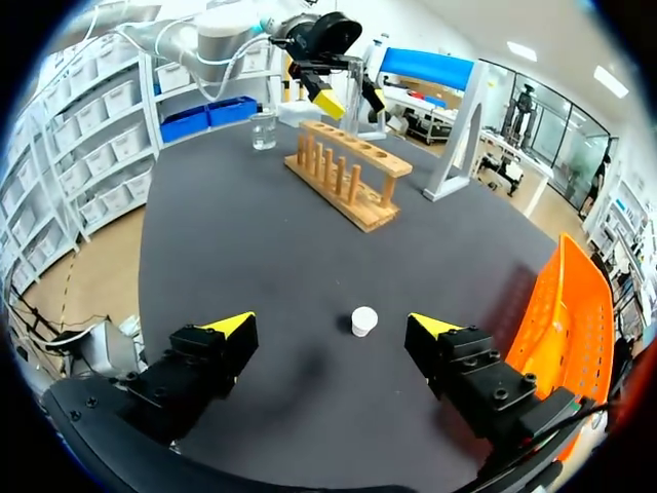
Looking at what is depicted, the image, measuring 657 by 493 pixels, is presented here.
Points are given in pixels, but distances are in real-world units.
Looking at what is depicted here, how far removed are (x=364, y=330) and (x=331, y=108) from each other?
0.245m

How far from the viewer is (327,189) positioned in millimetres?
328

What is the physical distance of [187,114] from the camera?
1.508 metres

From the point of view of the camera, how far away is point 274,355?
6.56 inches

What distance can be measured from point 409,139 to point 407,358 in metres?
3.503

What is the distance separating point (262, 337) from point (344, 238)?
0.155 metres

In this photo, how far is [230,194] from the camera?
1.092ft

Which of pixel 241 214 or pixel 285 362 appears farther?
pixel 241 214

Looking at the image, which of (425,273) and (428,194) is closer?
(425,273)

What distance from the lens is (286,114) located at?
1.997ft

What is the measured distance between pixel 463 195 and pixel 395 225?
21.0 cm

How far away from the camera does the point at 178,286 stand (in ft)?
0.668

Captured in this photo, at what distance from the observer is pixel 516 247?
0.283 m

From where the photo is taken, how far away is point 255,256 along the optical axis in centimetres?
24.5

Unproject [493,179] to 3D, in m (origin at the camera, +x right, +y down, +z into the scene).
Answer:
(2.310, -0.870, 2.406)

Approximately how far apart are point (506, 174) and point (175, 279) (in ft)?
11.203

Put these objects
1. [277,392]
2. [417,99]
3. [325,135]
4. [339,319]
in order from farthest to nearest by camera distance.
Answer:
[417,99] → [325,135] → [339,319] → [277,392]

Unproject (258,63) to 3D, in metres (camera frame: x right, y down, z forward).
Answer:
(-0.606, -1.432, 1.245)

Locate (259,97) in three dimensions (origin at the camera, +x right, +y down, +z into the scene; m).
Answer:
(-0.807, -1.561, 1.903)

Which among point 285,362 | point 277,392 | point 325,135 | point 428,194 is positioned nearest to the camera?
point 277,392

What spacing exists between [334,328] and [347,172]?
298 millimetres

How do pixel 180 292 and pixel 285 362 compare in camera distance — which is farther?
pixel 180 292

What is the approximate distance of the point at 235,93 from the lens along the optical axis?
1739 millimetres
